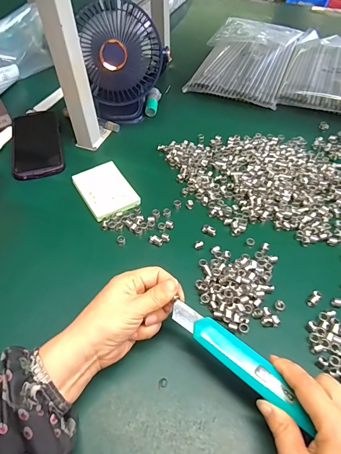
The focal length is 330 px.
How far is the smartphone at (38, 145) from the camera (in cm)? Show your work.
Edges: (38, 111), (38, 178)
Physical size across the view ≈ 11.1 cm
Size in pixels = 178 − 111 = 67 px
Depth = focal length × physical size / size in pixels = 330 × 11.1 / 67 = 54.7 cm
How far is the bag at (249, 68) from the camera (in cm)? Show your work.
Edges: (182, 90), (317, 35)
Physical size across the view ≈ 32.1 cm
Size in pixels = √((317 − 182)² + (90 − 35)²) = 146 px
Depth = focal length × physical size / size in pixels = 330 × 32.1 / 146 = 72.6 cm
